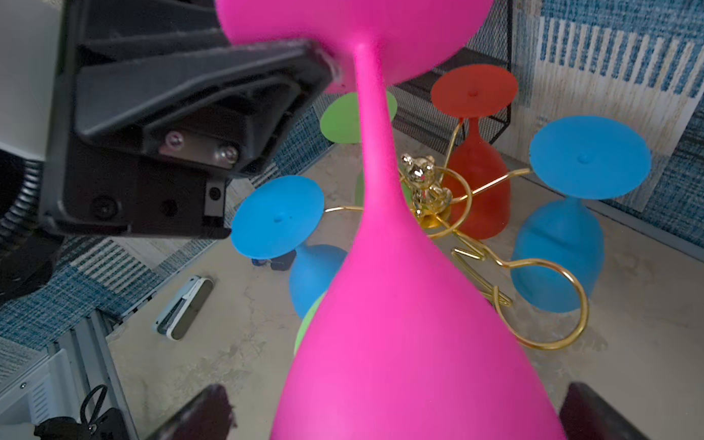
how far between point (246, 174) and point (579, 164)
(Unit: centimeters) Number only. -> 21.1
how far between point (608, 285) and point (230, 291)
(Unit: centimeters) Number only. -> 61.6
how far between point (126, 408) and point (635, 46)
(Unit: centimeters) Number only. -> 86.3
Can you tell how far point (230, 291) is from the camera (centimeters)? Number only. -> 65.7
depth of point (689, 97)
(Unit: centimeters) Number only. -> 36.3
